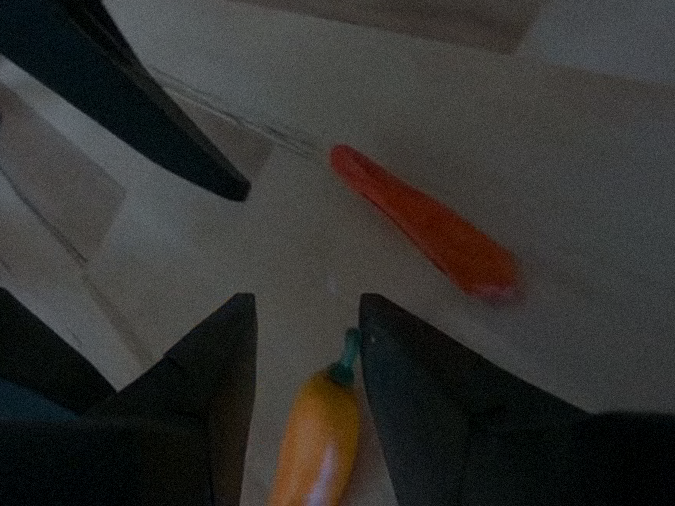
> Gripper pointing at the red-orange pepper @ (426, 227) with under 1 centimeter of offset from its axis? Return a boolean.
False
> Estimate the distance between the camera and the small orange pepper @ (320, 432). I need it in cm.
10.7 centimeters.
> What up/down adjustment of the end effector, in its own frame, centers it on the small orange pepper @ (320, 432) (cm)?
2.2 centimeters down.
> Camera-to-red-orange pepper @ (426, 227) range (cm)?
10.5 centimeters.
